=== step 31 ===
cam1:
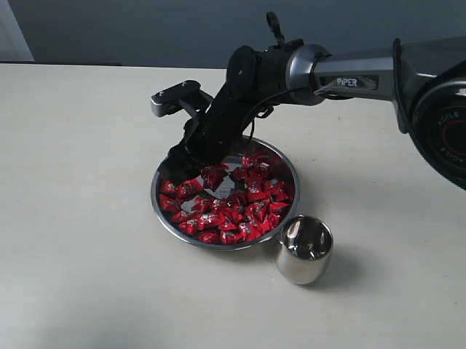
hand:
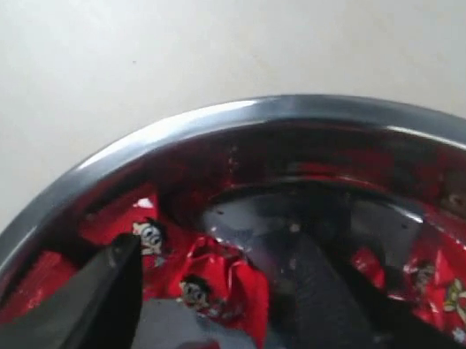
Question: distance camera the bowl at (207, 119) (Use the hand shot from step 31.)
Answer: About 4.7 in

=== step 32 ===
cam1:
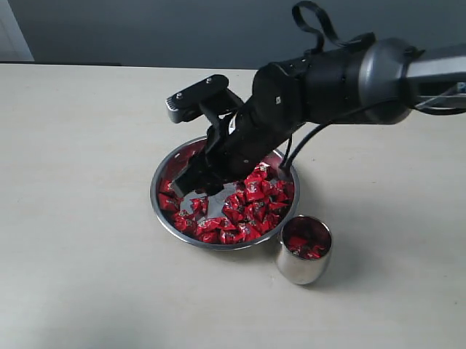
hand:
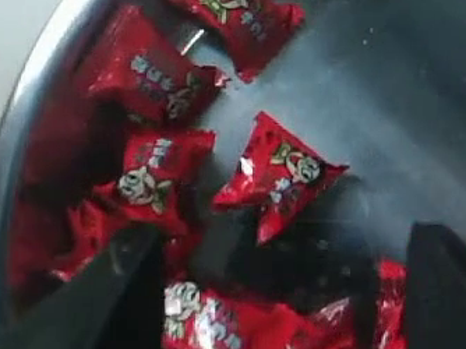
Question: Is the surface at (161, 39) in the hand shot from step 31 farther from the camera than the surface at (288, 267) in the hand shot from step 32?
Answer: No

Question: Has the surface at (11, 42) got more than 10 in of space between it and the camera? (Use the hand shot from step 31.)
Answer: No

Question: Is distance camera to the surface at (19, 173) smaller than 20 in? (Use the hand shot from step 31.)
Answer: Yes

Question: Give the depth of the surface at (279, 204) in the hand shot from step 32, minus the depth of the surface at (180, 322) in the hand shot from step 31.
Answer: 1.3 in

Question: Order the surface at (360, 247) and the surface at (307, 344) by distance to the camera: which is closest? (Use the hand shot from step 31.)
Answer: The surface at (307, 344)

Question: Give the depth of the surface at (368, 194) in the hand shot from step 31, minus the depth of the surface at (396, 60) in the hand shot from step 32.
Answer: -2.4 in

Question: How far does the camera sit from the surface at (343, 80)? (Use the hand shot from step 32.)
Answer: About 8.2 in

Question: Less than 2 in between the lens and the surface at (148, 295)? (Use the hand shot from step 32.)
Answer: No

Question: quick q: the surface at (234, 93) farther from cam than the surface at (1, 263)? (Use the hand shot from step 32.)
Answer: Yes

